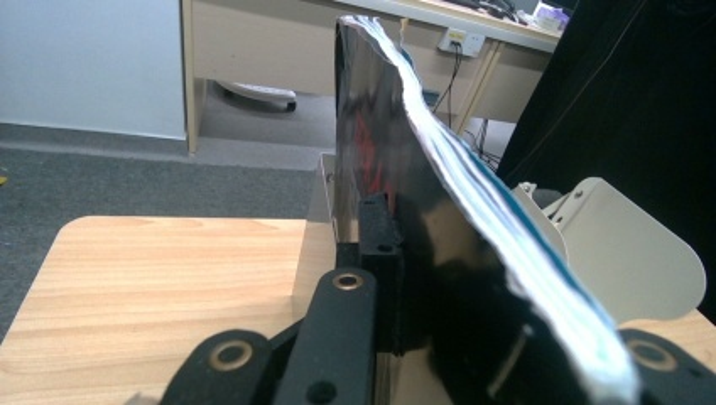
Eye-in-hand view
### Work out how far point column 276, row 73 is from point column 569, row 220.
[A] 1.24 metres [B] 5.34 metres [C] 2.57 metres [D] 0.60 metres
[A] 1.24 metres

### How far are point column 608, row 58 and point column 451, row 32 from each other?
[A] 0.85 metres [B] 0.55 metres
[B] 0.55 metres

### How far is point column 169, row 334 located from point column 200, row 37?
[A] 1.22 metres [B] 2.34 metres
[A] 1.22 metres

